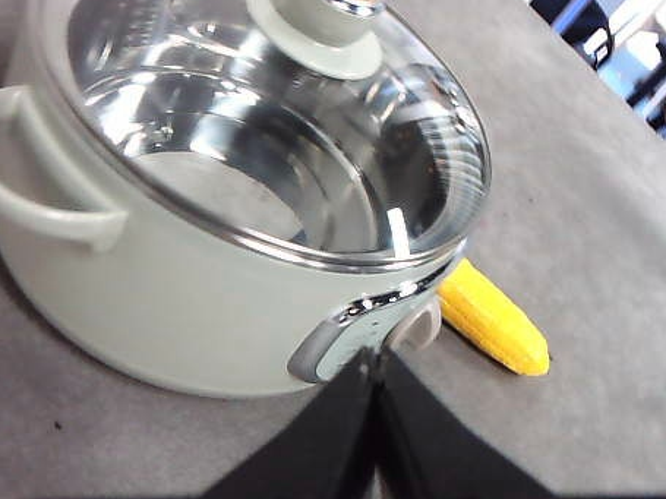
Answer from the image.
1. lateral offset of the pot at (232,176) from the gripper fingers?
Left by 0.098 m.
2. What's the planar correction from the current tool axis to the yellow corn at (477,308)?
Right by 0.072 m, then down by 0.138 m.
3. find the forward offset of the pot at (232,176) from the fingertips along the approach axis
~0.329 m.
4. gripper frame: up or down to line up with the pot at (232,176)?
Down.
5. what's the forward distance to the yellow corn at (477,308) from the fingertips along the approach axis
~0.301 m.
